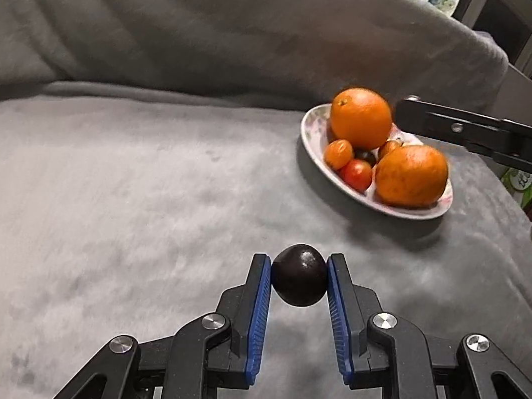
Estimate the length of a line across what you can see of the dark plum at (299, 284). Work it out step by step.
Actual size ~ 2.6 cm
Edges: (299, 244), (299, 307)
Apparent size = 307 - 244 = 63 px
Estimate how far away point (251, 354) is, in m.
0.068
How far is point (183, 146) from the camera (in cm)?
26.4
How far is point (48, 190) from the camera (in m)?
0.175
